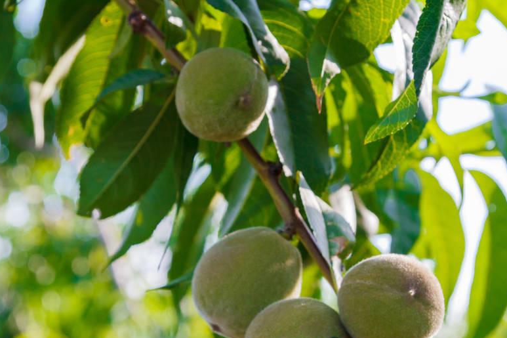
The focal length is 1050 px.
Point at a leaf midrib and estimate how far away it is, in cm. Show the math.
Position in the image: (133, 152)
Edge pixels: (90, 209), (173, 90)
Size in the image = sqrt((173 - 90)^2 + (209 - 90)^2) = 145 px
Actual size ≈ 7.2 cm
Depth = focal length * actual size / size in the image = 1050 * 7.2 / 145 = 52.1 cm
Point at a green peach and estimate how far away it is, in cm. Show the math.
Position in the image: (390, 304)
Edge pixels: (338, 293), (444, 315)
Size in the image = sqrt((444 - 338)^2 + (315 - 293)^2) = 108 px
Actual size ≈ 4.3 cm
Depth = focal length * actual size / size in the image = 1050 * 4.3 / 108 = 41.8 cm
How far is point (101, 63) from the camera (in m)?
0.574
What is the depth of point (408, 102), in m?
0.381
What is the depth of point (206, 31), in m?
0.510
